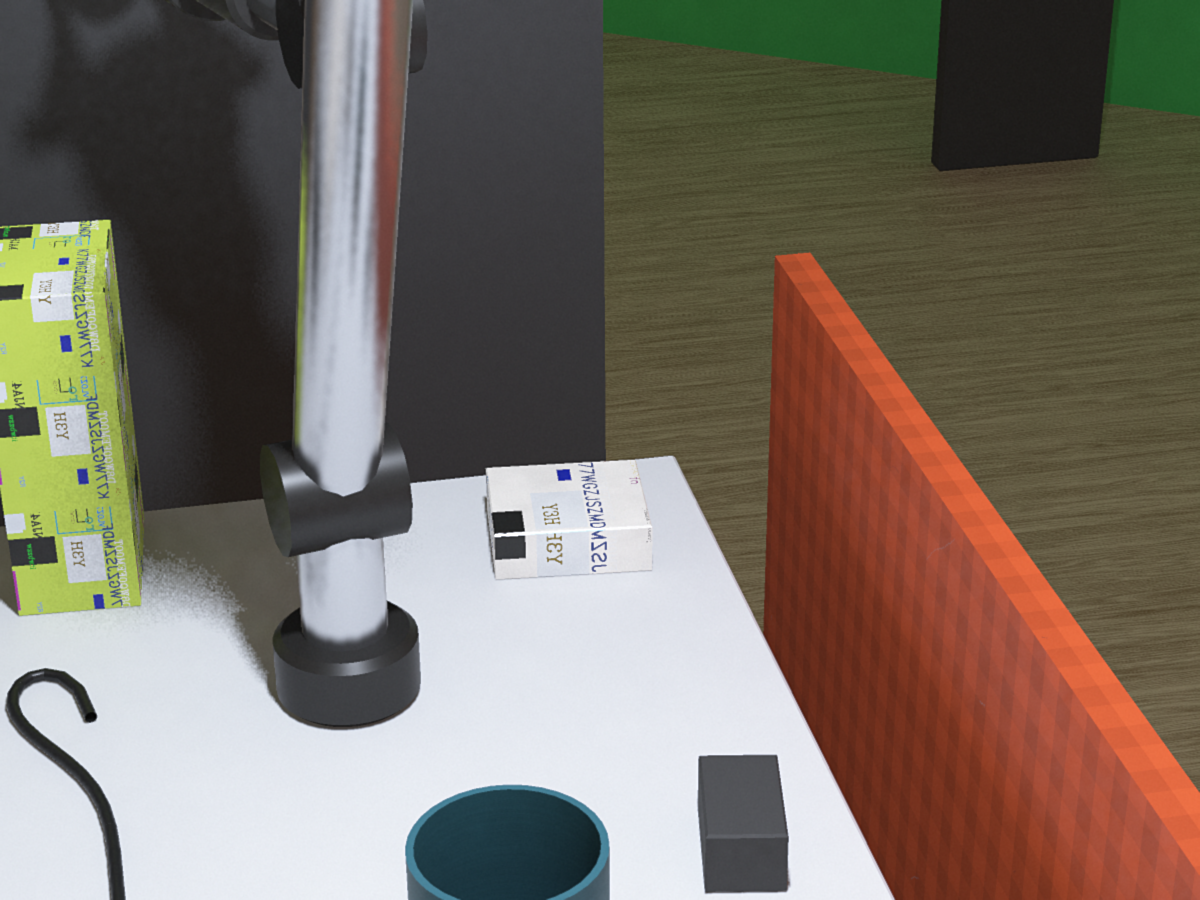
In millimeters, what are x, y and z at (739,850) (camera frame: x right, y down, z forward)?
(57, 165, 963)

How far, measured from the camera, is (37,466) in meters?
1.13

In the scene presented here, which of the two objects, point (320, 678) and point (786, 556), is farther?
point (786, 556)

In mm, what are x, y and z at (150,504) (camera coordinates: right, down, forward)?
(-294, 36, 1529)

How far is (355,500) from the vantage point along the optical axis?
40.69 inches

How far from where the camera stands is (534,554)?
1189 millimetres

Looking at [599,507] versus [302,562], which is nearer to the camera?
[302,562]

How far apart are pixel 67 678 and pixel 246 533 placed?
0.16 m

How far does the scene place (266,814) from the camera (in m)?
1.02

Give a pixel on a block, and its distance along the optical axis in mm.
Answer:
[742,823], 967 mm

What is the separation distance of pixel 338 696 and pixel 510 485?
19.8 cm

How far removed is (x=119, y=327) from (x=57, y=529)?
0.11 meters

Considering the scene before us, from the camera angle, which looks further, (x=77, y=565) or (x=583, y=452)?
(x=583, y=452)

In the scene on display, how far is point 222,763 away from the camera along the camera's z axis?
1.06 meters

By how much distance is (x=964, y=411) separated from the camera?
2986mm

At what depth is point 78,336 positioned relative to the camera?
1101mm

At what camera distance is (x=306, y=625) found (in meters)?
1.08

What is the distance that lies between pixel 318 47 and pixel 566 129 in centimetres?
60.7
